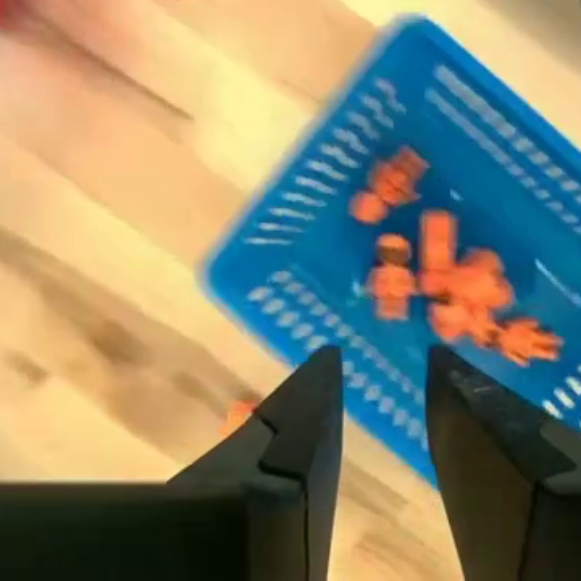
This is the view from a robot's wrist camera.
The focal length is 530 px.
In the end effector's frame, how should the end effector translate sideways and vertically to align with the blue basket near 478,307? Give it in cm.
4.3 cm right, 2.7 cm down

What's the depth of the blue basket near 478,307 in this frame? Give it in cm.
About 21.3 cm

